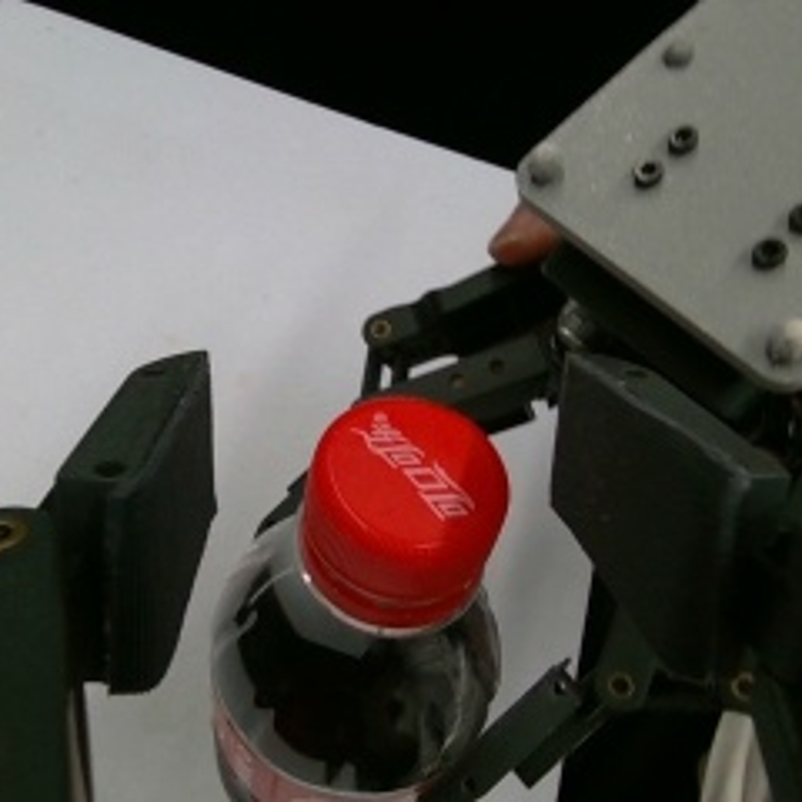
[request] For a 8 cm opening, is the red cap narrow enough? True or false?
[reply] true
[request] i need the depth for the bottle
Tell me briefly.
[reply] About 13.3 cm from the camera.
